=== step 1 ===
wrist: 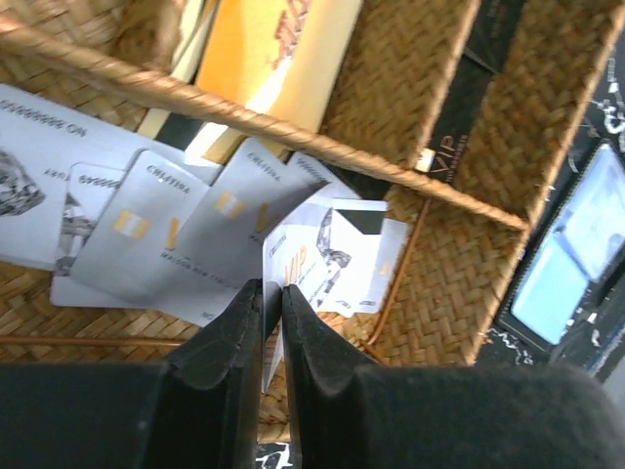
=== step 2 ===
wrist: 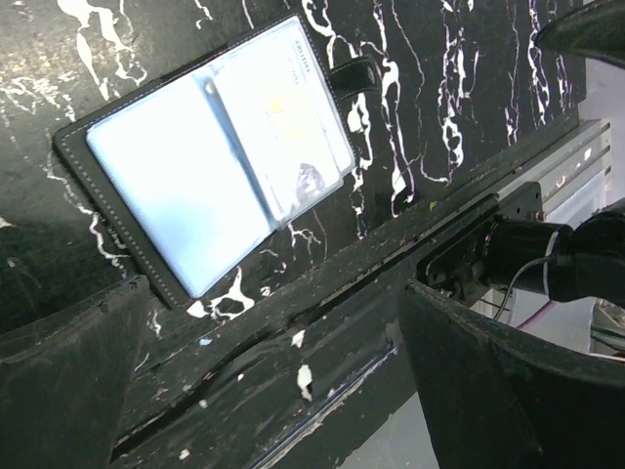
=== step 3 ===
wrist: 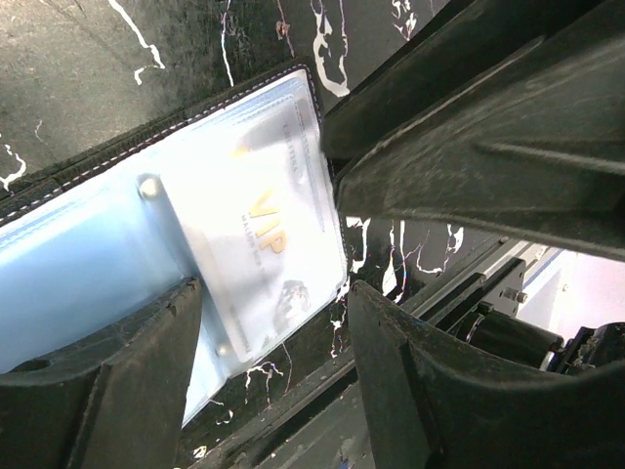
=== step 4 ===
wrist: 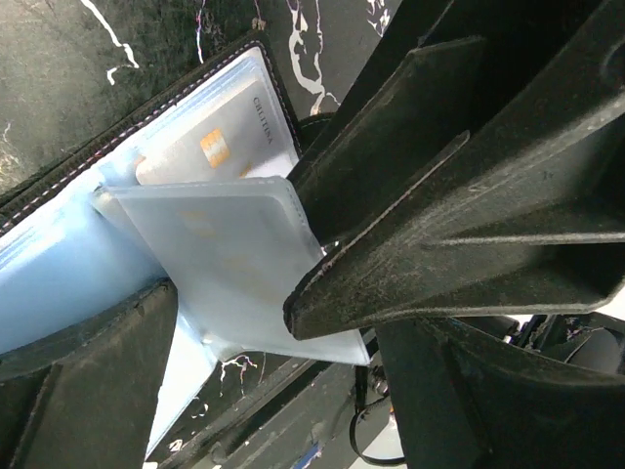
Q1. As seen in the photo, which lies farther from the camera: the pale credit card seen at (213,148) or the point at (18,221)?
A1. The pale credit card seen at (213,148).

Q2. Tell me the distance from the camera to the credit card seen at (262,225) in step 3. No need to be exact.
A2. 0.15 meters.

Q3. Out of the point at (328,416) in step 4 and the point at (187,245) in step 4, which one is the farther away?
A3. The point at (328,416) in step 4.

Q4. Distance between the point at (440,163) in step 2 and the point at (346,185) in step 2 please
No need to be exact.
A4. 0.11 meters.

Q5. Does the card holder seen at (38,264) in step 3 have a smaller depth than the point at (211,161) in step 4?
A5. Yes.

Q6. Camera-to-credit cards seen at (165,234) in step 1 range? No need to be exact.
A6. 0.16 meters.

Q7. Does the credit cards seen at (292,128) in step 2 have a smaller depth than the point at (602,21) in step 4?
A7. No.

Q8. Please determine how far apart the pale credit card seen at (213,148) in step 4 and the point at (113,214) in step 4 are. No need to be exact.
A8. 0.04 meters.

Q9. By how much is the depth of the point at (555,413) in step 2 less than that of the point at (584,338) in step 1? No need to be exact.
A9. 0.37 meters.

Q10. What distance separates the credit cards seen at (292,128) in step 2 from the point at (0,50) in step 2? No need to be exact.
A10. 0.14 meters.

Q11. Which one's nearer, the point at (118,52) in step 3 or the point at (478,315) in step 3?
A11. The point at (118,52) in step 3.

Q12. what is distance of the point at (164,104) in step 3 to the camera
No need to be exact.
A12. 0.12 meters.

